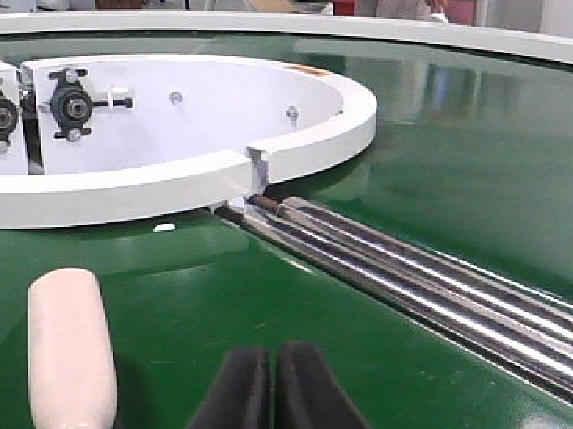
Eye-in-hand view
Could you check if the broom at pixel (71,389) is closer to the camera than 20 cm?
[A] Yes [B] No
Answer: B
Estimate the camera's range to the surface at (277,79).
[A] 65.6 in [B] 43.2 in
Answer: B
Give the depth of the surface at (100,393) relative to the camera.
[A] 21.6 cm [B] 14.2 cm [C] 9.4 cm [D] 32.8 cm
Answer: D
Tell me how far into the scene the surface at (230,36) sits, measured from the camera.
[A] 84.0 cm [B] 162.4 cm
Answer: B
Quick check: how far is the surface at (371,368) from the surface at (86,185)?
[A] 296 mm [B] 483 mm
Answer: A
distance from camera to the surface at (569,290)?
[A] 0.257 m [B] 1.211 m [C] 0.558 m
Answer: C
